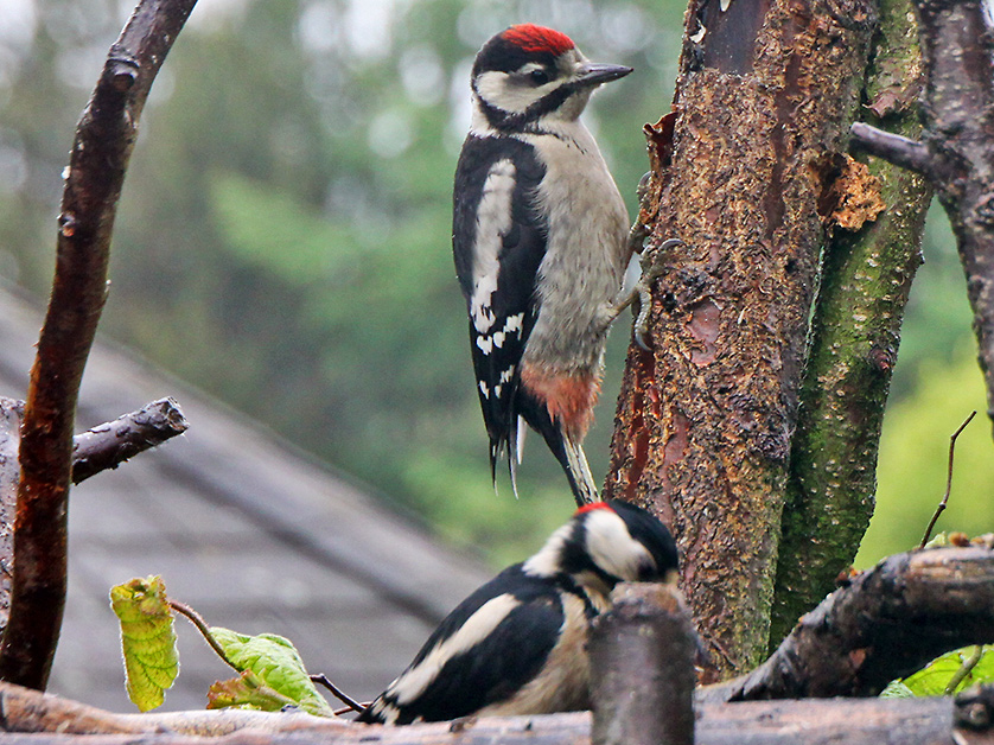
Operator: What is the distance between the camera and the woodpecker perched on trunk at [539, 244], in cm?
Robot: 78.1
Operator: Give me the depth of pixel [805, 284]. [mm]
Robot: 529
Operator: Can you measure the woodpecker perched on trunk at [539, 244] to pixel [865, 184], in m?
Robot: 0.270
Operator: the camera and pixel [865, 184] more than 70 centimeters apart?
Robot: no
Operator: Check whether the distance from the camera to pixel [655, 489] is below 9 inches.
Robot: no
